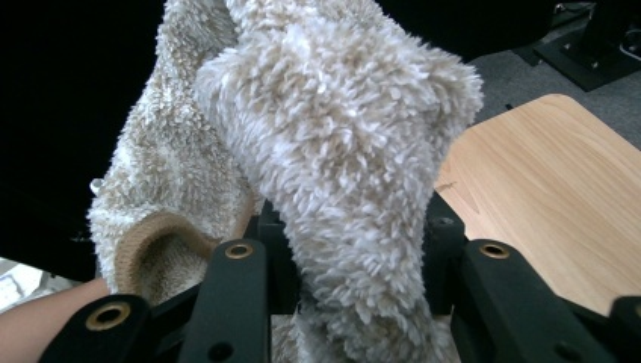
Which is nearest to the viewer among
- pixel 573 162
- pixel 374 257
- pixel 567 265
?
pixel 374 257

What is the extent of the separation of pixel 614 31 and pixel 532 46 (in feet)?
0.838

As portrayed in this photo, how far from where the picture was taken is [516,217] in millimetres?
389

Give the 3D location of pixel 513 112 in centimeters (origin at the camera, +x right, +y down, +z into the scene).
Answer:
(27.9, -10.0, 46.8)

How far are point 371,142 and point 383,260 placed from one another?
0.026 meters

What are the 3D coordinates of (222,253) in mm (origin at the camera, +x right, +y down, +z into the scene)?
(-21, 16, 73)

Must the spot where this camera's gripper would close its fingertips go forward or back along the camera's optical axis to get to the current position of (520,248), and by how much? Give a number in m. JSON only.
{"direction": "forward", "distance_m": 0.256}

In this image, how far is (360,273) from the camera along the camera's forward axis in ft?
0.234

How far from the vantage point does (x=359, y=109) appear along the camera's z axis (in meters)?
0.073

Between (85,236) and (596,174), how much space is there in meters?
1.505

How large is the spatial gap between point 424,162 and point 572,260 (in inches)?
14.82

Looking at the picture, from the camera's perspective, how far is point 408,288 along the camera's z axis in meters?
0.072

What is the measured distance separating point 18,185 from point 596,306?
1.405 metres

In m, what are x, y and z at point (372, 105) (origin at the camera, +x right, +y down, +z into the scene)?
(0.012, -0.017, 0.073)

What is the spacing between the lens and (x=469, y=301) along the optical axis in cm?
6.7

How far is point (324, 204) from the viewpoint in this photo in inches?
2.85

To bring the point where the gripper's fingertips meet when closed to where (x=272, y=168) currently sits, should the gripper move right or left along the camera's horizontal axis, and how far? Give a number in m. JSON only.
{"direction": "left", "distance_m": 0.020}

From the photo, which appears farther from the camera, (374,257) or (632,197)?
(632,197)

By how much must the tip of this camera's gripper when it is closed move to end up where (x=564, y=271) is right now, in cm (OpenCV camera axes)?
(25.0, 8.6, 23.0)

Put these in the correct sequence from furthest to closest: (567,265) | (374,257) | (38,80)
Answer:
(38,80) → (567,265) → (374,257)

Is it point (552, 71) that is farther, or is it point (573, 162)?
point (552, 71)

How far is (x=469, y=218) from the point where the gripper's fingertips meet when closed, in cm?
34.6

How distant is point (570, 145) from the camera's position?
16.30 inches

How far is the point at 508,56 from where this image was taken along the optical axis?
137.3 cm

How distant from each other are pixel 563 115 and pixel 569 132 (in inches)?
1.19

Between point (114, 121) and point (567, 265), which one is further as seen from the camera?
point (114, 121)

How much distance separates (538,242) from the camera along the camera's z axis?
0.365 m
